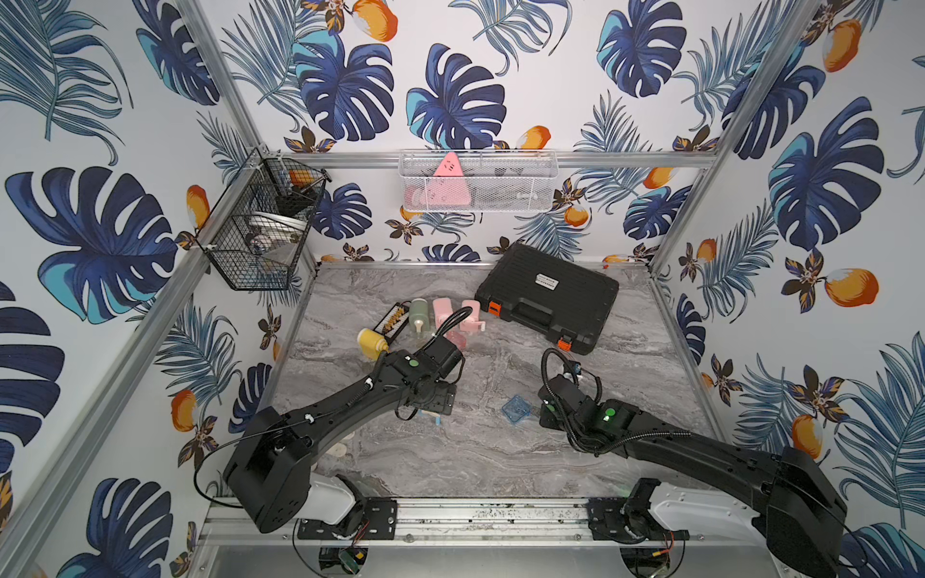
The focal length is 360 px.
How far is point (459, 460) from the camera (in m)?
0.84
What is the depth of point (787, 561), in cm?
44.8
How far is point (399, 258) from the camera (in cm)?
128.4
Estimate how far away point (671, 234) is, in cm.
112.9
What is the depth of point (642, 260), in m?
1.29
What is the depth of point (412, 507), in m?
0.79
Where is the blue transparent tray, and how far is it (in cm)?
(515, 408), 92.1 cm
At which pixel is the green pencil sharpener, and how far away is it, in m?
(420, 321), 1.019 m
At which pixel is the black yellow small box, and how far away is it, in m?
(394, 321), 1.073 m
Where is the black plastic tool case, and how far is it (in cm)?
(581, 303), 104.9 cm
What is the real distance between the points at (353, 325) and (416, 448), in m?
0.43
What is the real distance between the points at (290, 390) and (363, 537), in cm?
42.1
